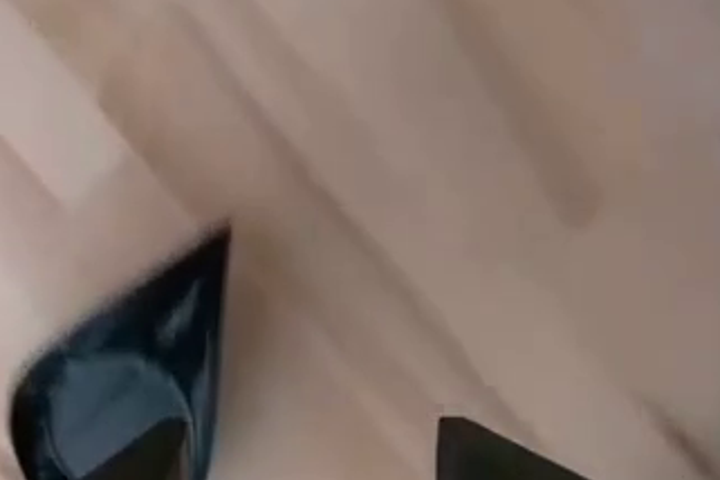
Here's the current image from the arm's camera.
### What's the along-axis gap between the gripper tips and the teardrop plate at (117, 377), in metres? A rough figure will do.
0.05 meters more.

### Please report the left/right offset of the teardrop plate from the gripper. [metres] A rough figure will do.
About 0.04 meters to the left.

